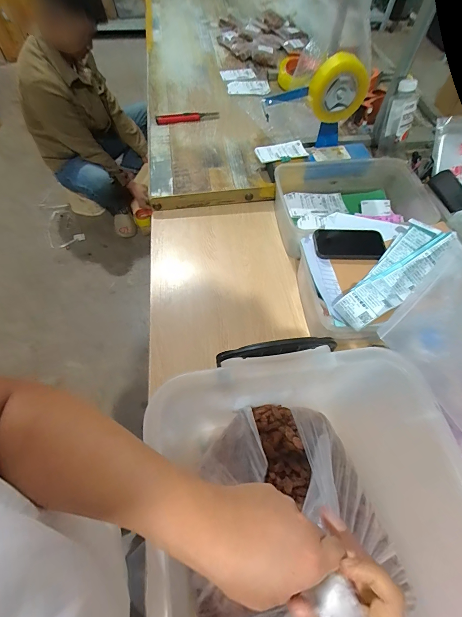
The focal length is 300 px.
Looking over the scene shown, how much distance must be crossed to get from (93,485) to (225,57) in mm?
1426

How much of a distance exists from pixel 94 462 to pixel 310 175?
2.606ft

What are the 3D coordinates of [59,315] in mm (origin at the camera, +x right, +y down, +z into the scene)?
(-916, 40, 1605)

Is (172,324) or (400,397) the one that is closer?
(400,397)

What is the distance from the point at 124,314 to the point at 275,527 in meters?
1.434

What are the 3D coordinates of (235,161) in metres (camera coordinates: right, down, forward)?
(0.012, -0.415, 0.847)

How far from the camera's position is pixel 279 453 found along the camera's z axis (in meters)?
0.395

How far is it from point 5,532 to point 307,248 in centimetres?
59.1

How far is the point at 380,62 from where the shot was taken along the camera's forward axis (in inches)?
46.33

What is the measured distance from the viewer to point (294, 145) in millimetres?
808

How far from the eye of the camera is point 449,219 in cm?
69.3

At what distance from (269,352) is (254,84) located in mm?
1089

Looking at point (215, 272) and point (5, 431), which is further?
point (215, 272)

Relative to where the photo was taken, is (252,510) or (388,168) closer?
(252,510)

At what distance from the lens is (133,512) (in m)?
0.212

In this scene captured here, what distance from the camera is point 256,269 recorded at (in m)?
0.751

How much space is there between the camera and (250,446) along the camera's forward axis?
1.191 feet

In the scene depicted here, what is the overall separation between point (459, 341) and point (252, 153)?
0.690m

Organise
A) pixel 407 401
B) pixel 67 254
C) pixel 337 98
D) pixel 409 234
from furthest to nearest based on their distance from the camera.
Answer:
pixel 67 254 > pixel 337 98 > pixel 409 234 > pixel 407 401

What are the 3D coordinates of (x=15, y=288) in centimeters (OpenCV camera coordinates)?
(-116.7, -11.1, 162.8)

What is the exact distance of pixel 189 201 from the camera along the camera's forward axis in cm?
81.5

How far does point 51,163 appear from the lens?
1.482m

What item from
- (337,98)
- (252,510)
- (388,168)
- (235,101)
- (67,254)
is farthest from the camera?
(67,254)
